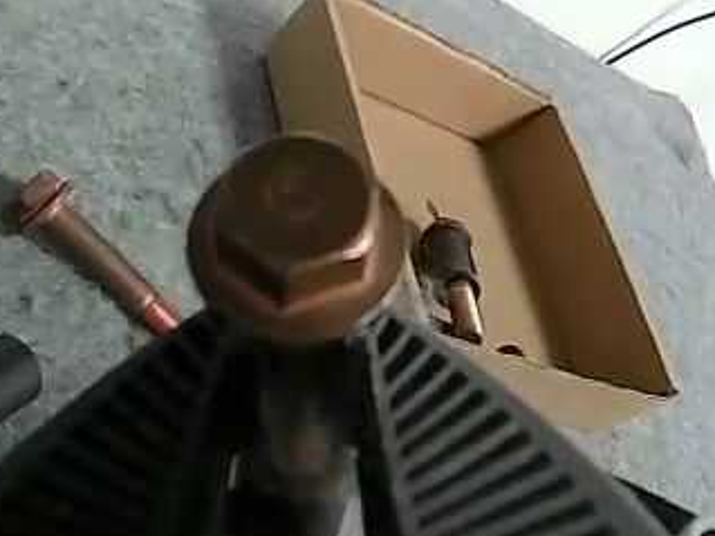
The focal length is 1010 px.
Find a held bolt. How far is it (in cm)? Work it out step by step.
Pixel: (292, 232)
Edge pixels: (225, 315), (369, 170)
Span in pixels = √((369 − 225)² + (315 − 170)²) = 204 px
Actual span ≈ 2.2 cm
Depth = focal length × actual span ÷ span in pixels = 1010 × 2.2 ÷ 204 = 10.9 cm
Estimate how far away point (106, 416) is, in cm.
10.6
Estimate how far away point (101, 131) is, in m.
0.304
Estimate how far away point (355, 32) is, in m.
0.405
